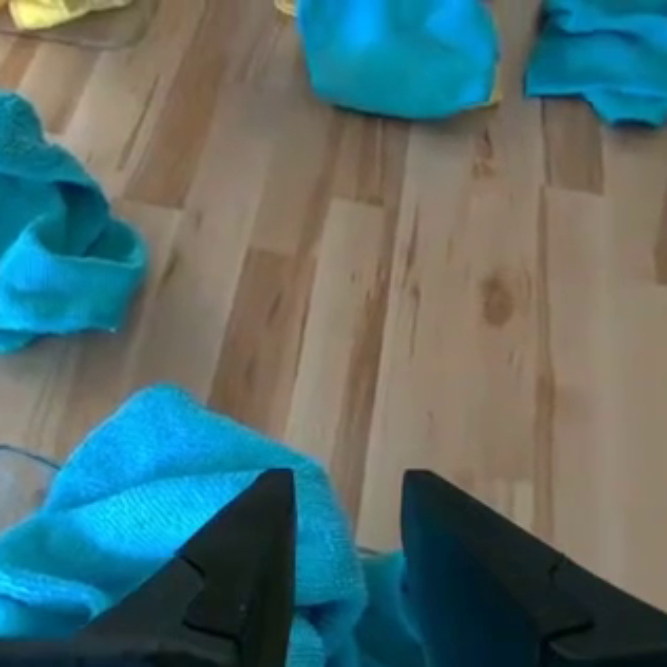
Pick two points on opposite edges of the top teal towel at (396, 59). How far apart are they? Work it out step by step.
Actual span ≈ 12.7 cm
Edge pixels: (307, 59), (497, 59)
Apparent span = 497 − 307 = 190 px
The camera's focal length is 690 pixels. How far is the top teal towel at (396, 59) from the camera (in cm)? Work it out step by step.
Distance from the camera = focal length × actual span / apparent span = 690 × 12.7 / 190 = 46.1 cm
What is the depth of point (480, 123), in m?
0.474
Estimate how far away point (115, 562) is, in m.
0.220
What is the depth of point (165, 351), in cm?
38.1
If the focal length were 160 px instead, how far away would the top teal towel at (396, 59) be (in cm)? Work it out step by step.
Distance from the camera = focal length × actual span / apparent span = 160 × 12.7 / 190 = 10.7 cm
